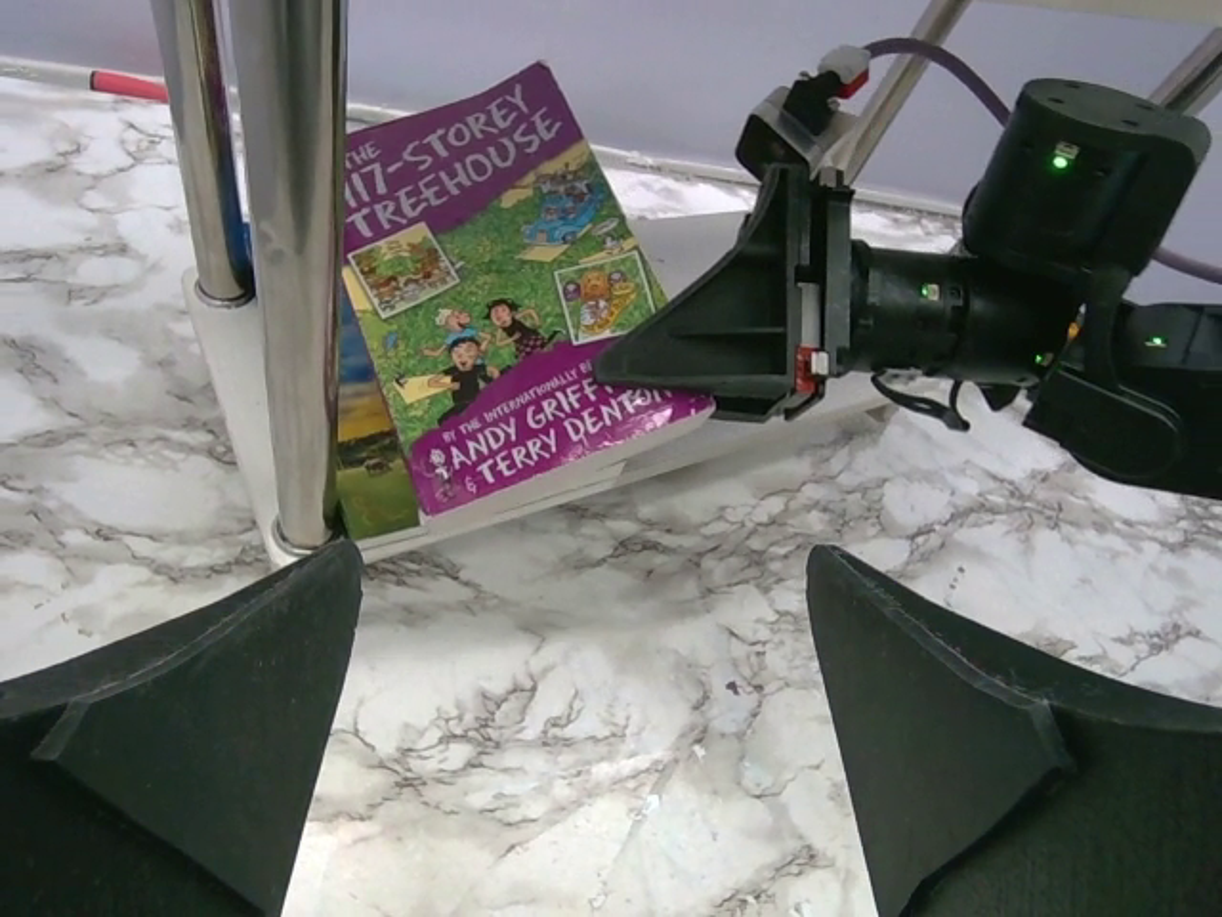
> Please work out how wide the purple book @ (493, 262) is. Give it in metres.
The purple book @ (493, 262): about 0.126 metres.
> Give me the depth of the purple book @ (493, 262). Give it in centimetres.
33.8 centimetres, roughly.
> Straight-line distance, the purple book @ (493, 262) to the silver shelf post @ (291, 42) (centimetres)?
approx 17.2 centimetres
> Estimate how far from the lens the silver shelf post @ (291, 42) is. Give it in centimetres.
It's 16.6 centimetres away.
